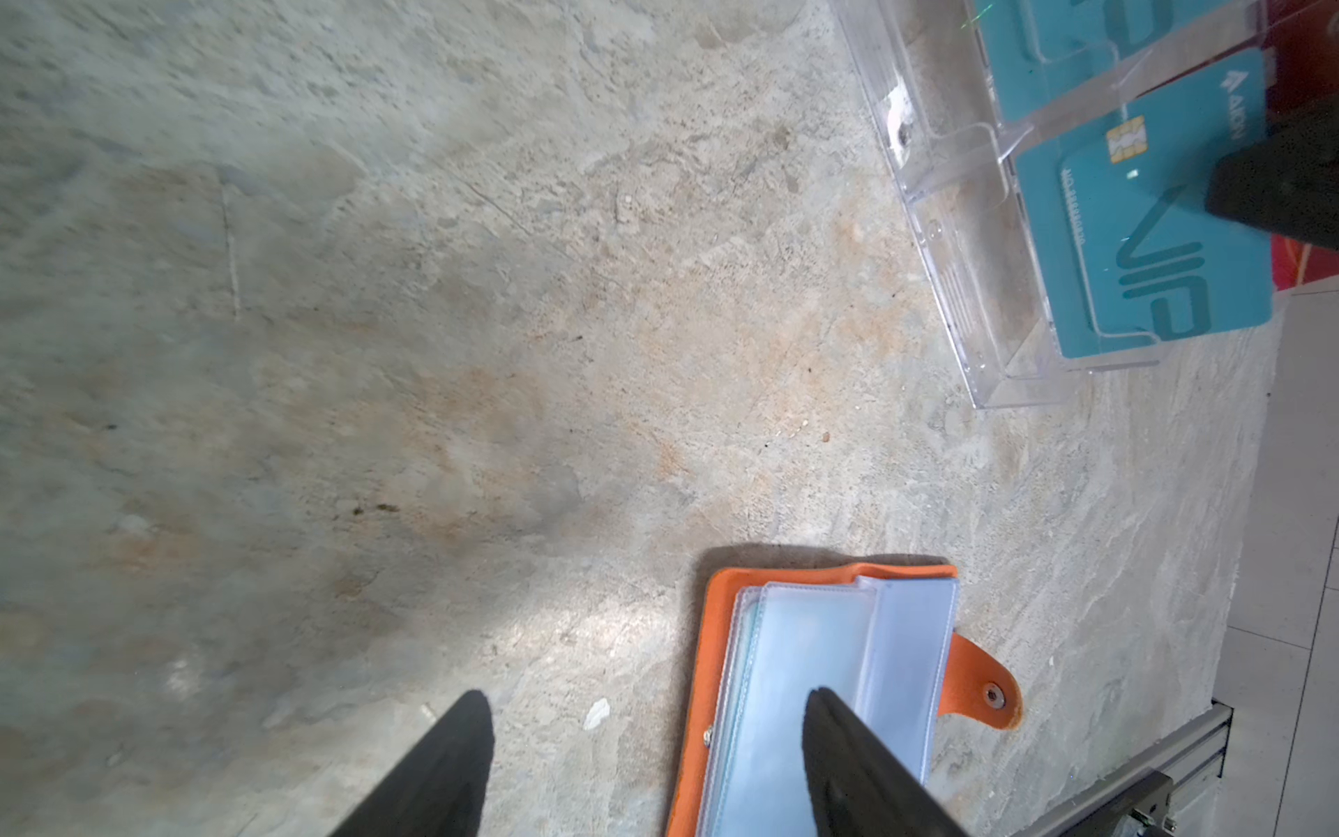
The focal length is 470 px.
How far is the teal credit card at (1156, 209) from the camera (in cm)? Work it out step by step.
Actual size ≈ 8.5 cm
Edge pixels: (1136, 100), (1180, 338)
Size in pixels = √((1180 − 1136)² + (338 − 100)²) = 242 px
Distance = focal length × actual size / size in pixels = 470 × 8.5 / 242 = 16.5 cm
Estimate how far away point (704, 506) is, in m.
0.151
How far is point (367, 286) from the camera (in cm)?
10.3
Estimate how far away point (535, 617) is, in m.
0.129
